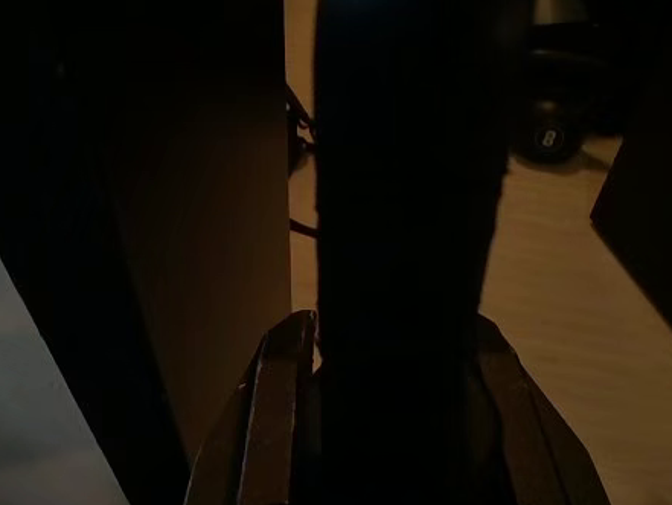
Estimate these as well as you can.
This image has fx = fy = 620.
Q1. Depth of point <477, 466> from the viewer? Answer in inches. Digits only.
A1. 2.9

Q2. How far apart, point to point, are point <311, 418> and point <313, 380>? Answer in inches. Digits only.
A2. 0.2

Q3. Give me the range from the camera to point <508, 472>. Answer in inches. Digits only.
A3. 2.8

Q4. Quick one: depth of point <310, 388>? Answer in inches. Digits only.
A4. 3.2

Q5. Point <313, 380> is how far from the camera? Answer in inches. Digits only.
A5. 3.2

Q6. Does point <311, 418> lie beyond 2 in of the camera?
A6. yes

Q7. What is the distance between the camera and point <241, 392>? Answer in inches. Digits only.
A7. 3.3

Q8. How far is point <265, 389> from where the picture was taken? Answer in inches. Digits only.
A8. 3.2

